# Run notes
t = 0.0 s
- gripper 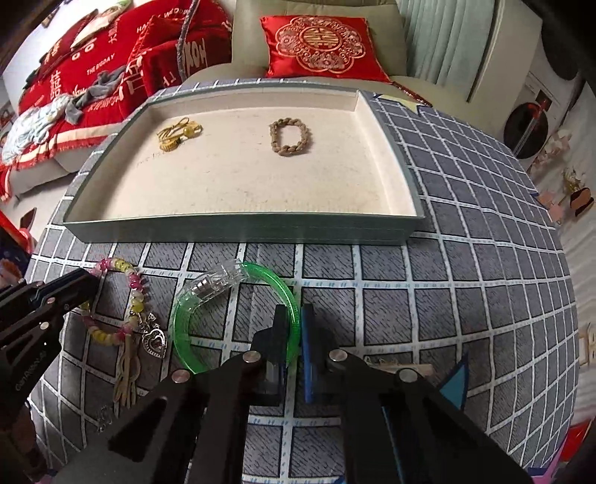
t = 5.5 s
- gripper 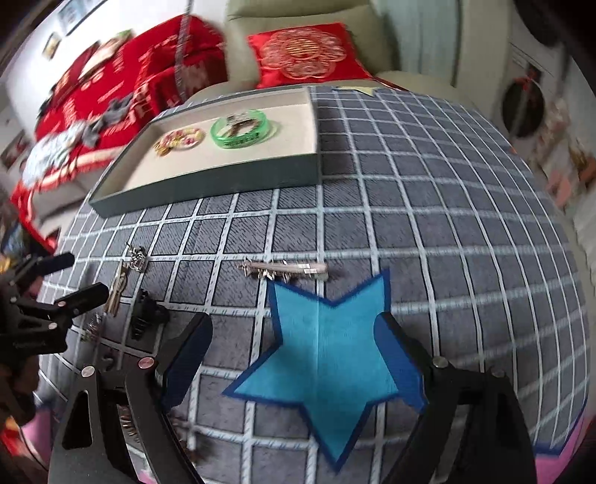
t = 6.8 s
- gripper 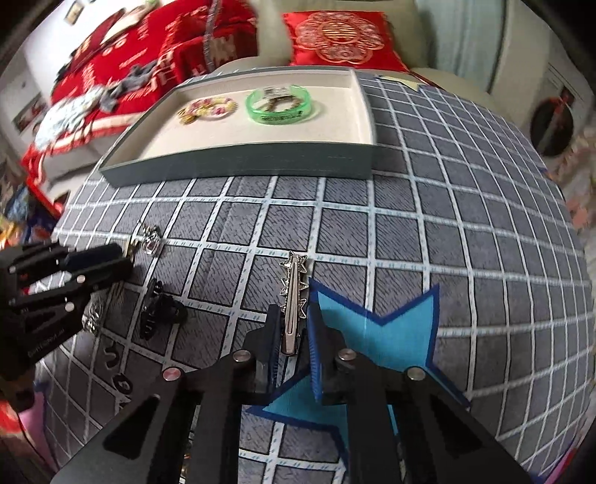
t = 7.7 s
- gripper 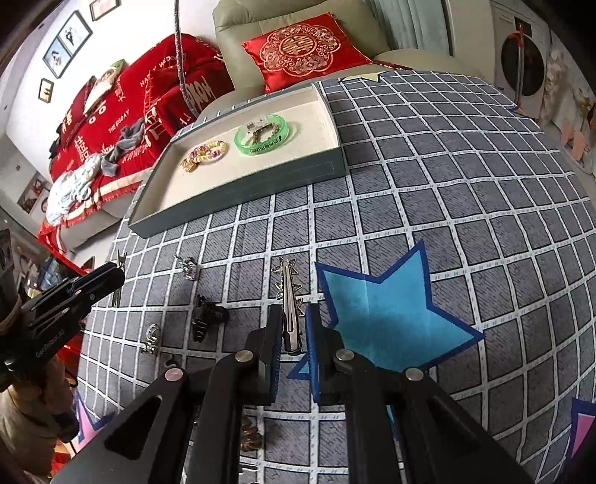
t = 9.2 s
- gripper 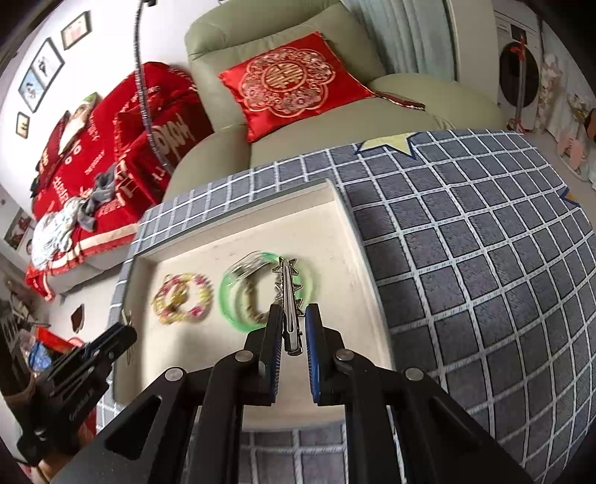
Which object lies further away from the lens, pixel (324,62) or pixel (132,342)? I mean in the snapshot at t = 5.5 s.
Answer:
Pixel (324,62) is the more distant one.
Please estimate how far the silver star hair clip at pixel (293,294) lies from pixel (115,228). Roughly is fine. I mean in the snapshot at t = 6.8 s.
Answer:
Approximately 191 millimeters.
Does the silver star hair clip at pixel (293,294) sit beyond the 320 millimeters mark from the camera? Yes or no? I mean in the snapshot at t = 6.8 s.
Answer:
No.
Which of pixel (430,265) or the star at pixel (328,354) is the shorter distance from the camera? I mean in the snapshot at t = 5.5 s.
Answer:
The star at pixel (328,354) is in front.
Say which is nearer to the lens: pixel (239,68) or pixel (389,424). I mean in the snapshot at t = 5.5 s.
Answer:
Pixel (389,424), I think.
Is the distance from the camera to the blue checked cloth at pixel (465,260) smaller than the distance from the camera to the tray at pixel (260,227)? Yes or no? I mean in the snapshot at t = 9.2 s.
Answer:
Yes.
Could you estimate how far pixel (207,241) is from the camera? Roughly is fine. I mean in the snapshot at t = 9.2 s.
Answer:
It's about 273 millimeters away.
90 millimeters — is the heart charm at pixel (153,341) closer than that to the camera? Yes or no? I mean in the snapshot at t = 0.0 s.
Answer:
No.
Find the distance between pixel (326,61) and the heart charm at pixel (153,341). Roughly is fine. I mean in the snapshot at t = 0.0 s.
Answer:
Around 809 millimeters, point to point.
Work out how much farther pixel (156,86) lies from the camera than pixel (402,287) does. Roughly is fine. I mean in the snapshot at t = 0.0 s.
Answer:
Roughly 372 millimeters farther from the camera.
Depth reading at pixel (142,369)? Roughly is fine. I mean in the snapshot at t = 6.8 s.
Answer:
The camera is 118 millimeters from pixel (142,369).
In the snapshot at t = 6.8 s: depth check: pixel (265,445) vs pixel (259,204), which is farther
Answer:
That would be pixel (259,204).
